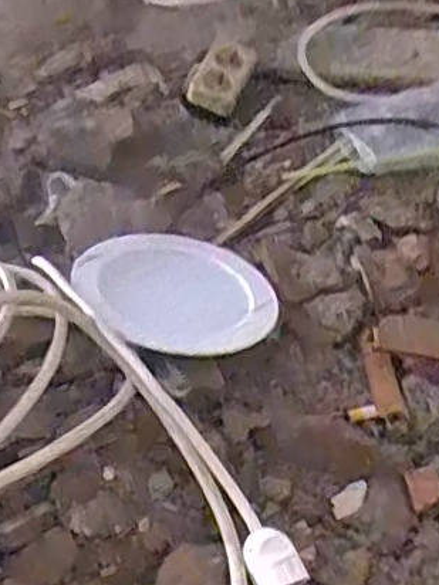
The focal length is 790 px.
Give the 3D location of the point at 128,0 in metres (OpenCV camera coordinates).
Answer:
(-0.133, -0.421, 1.205)

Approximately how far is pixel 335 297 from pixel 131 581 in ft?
1.067

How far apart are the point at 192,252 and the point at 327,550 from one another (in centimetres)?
30.5

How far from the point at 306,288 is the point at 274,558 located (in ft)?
0.976

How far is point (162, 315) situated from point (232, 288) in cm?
7.4

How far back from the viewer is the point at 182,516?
0.567m

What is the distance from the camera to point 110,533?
55.4 centimetres

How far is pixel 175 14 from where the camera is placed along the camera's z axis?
1162 mm

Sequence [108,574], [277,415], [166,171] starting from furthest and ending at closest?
[166,171] > [277,415] > [108,574]

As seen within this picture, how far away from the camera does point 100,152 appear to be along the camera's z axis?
0.904m

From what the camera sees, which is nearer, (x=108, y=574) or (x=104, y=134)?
(x=108, y=574)

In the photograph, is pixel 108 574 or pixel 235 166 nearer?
pixel 108 574

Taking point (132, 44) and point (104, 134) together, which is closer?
point (104, 134)

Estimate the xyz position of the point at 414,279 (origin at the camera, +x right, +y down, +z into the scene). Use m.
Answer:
(0.180, -0.011, 0.752)

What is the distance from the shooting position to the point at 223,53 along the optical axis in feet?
3.262

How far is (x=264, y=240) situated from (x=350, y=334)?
14.9 centimetres

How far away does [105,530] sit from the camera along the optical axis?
0.555m

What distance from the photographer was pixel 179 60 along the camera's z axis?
105.3 cm

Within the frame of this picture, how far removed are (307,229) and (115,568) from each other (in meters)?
0.405

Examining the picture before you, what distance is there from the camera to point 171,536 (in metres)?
0.555

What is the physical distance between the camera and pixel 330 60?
0.985m

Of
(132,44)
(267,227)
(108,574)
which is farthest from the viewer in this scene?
(132,44)

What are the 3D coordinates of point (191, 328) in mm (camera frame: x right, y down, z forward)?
(-24, 30, 662)
